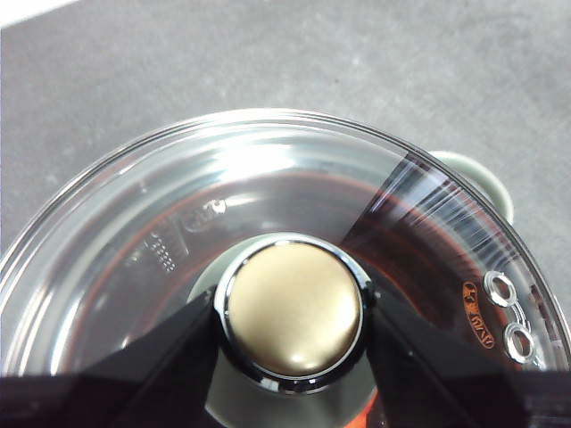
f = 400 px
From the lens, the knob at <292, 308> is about 10.8 cm away.
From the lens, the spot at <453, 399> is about 7.1 cm away.
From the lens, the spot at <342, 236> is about 20.9 cm away.
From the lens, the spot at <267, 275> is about 11.2 cm away.
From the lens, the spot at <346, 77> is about 44.8 cm away.
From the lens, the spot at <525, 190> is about 38.4 cm away.
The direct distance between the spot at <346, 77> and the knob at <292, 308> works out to 38.8 cm.
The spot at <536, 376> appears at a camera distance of 5.6 cm.
